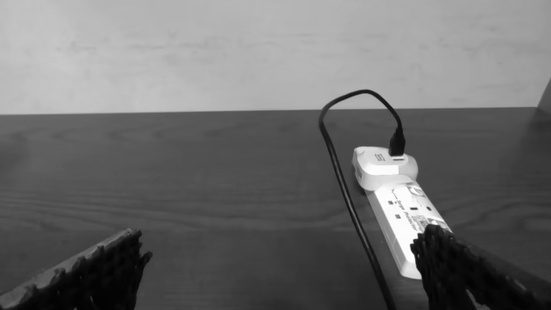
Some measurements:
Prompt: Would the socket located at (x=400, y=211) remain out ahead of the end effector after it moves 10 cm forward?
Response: Yes.

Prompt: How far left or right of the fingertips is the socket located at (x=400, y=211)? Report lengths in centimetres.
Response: 13.9 cm right.

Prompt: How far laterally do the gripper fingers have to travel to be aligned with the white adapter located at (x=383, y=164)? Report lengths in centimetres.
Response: 13.0 cm right.

